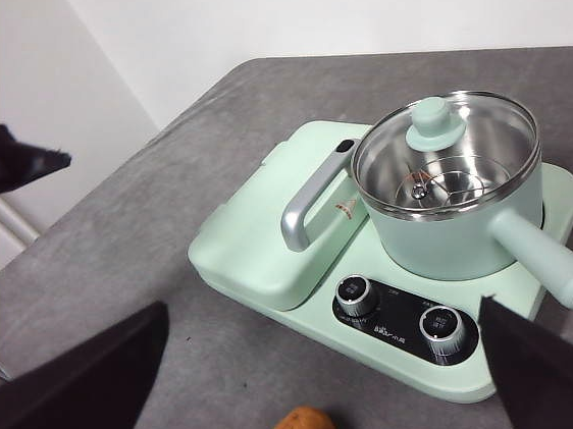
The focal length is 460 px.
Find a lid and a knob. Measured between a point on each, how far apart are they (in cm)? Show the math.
Lid: pixel (450, 154), depth ~ 38.9 cm
Knob: pixel (440, 322), depth ~ 35.9 cm
Difference across the image ~ 13.5 cm
Depth difference = 38.9 - 35.9 = 3.0 cm
Total distance = sqrt(difference across the image**2 + depth difference**2) = sqrt(13.5**2 + 3.0**2) = 13.8 cm
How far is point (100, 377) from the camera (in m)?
0.091
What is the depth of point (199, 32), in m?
1.160
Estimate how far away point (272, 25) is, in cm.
100.7
